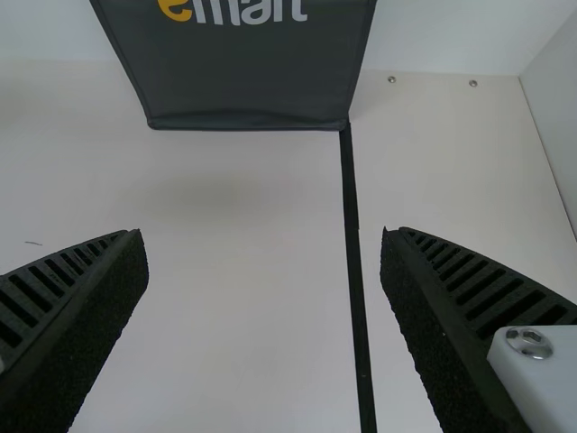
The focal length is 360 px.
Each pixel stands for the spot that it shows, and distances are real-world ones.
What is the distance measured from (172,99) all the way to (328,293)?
1.077ft

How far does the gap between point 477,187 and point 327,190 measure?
0.220 metres

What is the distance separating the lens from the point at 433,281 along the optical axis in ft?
0.281

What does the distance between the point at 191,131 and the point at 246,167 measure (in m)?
0.105

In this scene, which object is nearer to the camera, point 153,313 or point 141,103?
point 153,313

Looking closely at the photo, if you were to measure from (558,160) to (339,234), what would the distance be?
13.95 inches

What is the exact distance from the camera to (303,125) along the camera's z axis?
52.7 cm

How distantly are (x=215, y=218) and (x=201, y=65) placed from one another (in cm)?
18.9

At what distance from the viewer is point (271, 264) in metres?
0.447

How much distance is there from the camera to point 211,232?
1.514ft

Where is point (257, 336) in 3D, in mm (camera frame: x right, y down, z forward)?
(-37, 140, 410)

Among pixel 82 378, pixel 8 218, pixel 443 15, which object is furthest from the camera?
pixel 443 15

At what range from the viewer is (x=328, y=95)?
18.68 inches

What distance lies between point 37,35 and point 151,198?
1.073 ft

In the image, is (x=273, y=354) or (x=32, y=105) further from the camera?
(x=32, y=105)

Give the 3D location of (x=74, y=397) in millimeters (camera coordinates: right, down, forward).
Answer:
(-46, 39, 75)

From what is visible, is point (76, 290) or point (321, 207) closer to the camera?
point (76, 290)

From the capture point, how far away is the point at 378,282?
0.444m

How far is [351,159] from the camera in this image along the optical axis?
0.520m

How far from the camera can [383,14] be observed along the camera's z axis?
0.510 m

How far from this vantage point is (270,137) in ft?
1.738

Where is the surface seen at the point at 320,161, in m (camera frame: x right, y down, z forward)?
(0.045, -0.079, 0.515)

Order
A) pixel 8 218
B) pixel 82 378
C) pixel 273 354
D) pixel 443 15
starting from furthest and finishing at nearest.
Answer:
pixel 443 15 → pixel 8 218 → pixel 273 354 → pixel 82 378
